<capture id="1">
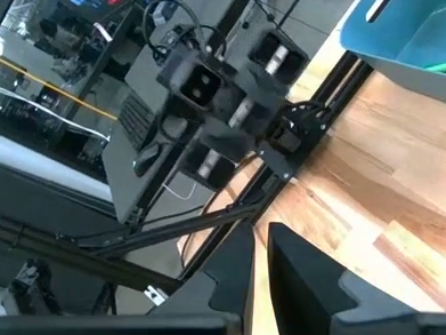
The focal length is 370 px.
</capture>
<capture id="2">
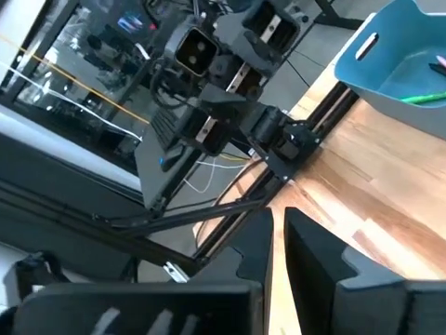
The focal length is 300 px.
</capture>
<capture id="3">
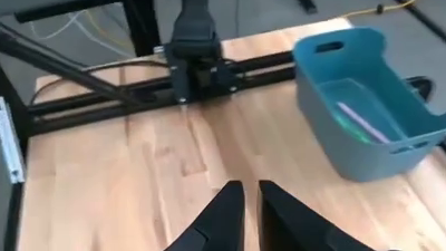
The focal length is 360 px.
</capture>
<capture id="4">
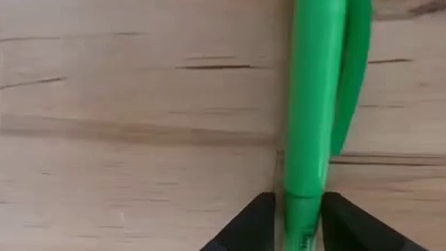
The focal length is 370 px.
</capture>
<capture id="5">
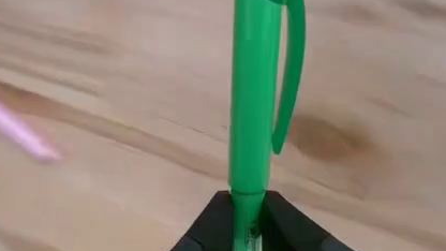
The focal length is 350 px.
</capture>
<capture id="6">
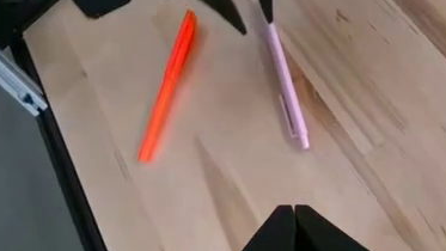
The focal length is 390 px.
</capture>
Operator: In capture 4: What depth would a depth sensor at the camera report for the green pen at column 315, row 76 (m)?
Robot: 0.08 meters
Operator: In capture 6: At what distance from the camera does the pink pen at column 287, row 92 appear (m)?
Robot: 0.31 meters
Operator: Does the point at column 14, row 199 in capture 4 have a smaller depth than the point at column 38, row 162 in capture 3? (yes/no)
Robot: yes
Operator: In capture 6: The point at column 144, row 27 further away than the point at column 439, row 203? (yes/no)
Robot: yes
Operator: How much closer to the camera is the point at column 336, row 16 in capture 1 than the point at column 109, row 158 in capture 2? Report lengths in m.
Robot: 1.14 meters
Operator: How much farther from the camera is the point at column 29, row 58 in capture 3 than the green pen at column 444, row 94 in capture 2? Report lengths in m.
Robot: 0.12 meters
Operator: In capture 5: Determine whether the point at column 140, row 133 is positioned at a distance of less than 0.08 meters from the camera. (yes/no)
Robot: no
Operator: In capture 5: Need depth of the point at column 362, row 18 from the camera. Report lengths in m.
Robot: 0.13 meters
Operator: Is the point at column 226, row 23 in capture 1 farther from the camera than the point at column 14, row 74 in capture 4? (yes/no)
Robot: yes
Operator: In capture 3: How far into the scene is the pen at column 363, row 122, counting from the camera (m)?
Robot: 0.69 meters
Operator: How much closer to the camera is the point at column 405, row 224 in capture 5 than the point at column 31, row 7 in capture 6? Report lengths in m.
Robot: 0.32 meters
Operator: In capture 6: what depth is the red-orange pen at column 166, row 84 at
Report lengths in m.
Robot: 0.35 meters
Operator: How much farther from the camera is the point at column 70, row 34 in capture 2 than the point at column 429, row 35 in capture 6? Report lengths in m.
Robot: 3.09 meters
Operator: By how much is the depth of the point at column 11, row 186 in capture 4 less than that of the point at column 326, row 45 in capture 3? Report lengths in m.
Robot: 0.60 meters
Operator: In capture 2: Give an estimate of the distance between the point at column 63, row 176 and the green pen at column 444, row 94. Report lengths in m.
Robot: 3.30 meters
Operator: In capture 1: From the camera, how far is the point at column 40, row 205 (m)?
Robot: 3.07 meters
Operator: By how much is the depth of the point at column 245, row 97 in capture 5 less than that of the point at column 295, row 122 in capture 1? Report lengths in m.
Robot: 0.59 meters
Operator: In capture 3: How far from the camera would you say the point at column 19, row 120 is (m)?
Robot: 0.67 meters
